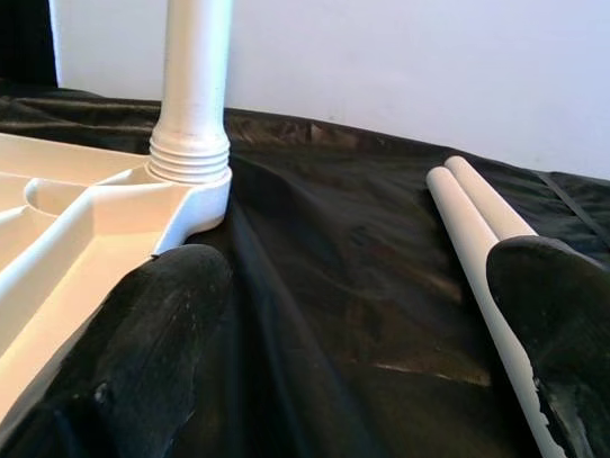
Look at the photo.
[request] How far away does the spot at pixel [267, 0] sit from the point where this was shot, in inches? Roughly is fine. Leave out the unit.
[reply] 18
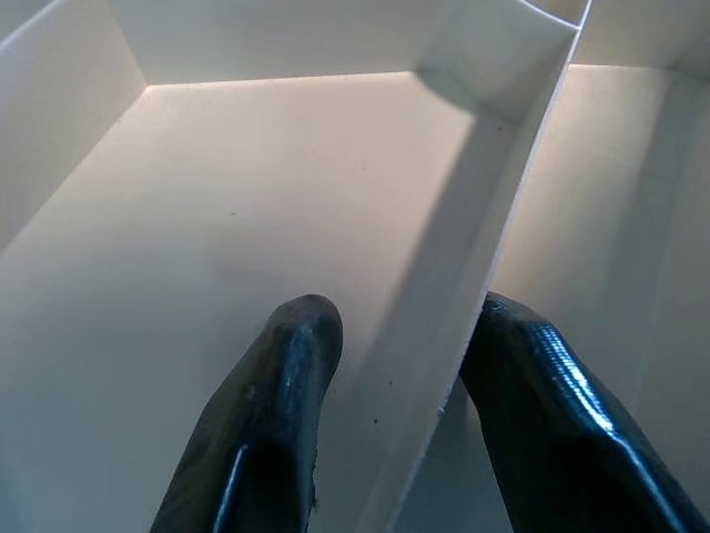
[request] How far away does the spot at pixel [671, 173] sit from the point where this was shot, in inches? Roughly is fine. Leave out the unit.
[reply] 5
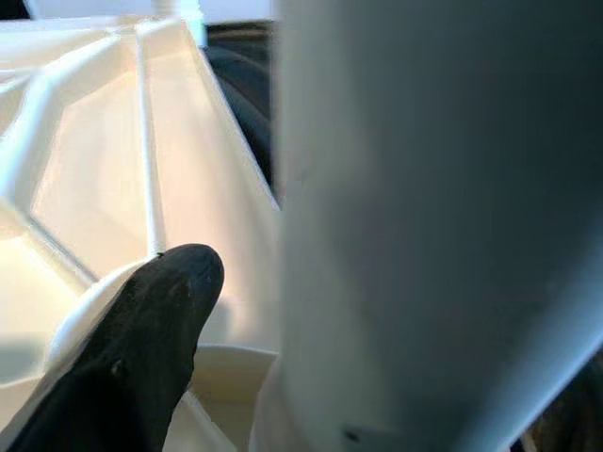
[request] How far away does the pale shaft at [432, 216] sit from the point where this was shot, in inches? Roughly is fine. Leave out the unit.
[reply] 2
